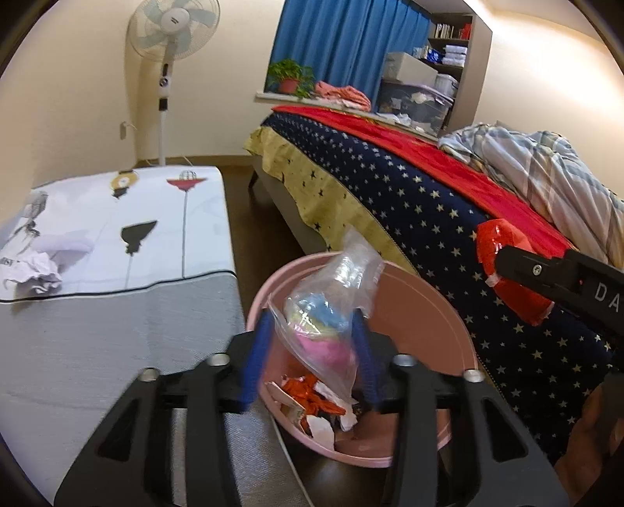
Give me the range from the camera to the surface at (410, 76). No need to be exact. 67 inches
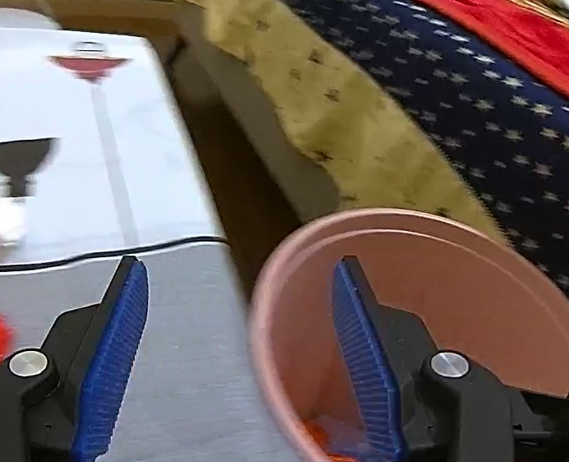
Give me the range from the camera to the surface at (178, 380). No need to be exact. 9 inches
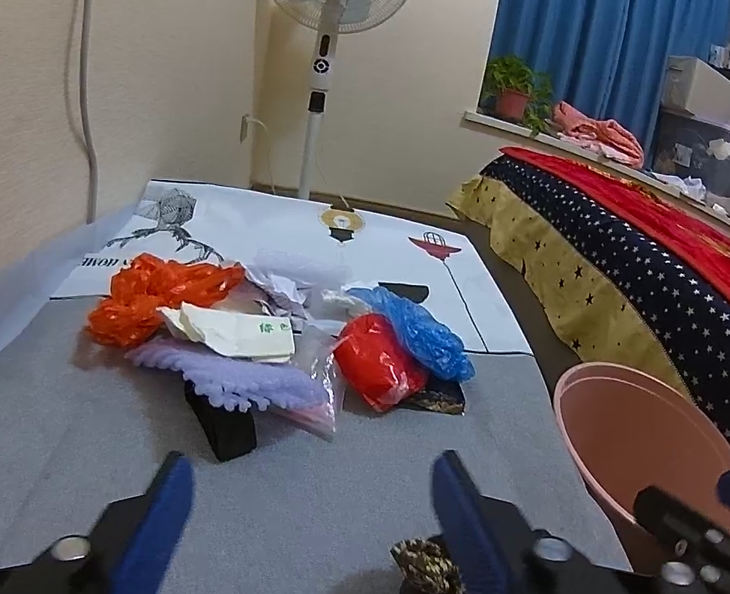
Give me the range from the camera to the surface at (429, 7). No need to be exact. 55 inches
